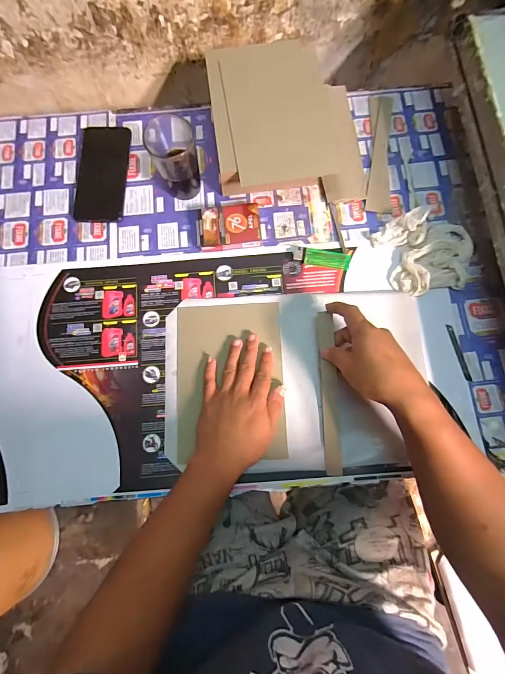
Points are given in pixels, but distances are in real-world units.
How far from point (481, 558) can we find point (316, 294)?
0.328 metres

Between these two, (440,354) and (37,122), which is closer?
(440,354)

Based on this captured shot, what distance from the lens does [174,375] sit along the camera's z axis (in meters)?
0.446

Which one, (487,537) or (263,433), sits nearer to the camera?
(487,537)

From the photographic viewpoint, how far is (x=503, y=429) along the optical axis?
0.422 meters

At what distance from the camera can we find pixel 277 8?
509 mm

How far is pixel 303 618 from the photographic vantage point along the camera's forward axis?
13.47 inches

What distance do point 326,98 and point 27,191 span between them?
490 mm

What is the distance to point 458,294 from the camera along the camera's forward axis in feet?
1.524

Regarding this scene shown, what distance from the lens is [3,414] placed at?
1.425 ft

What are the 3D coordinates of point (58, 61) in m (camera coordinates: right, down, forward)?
(-0.323, -0.460, 0.543)

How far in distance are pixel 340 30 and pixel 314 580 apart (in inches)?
32.37

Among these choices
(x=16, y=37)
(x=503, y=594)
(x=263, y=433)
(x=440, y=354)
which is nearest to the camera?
(x=503, y=594)

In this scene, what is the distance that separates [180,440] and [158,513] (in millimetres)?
101

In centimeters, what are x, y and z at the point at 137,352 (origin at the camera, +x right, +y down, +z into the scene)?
(-16.1, 2.2, 45.6)

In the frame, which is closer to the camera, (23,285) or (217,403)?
(217,403)

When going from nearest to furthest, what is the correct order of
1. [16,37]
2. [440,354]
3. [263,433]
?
1. [263,433]
2. [440,354]
3. [16,37]

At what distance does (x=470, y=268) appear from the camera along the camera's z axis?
1.546 ft

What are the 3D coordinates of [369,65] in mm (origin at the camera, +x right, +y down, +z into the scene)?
(222, -516, 619)

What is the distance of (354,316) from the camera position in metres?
0.388

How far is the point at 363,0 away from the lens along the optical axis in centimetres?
51.5

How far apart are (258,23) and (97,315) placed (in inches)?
20.98

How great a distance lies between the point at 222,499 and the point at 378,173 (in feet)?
1.670
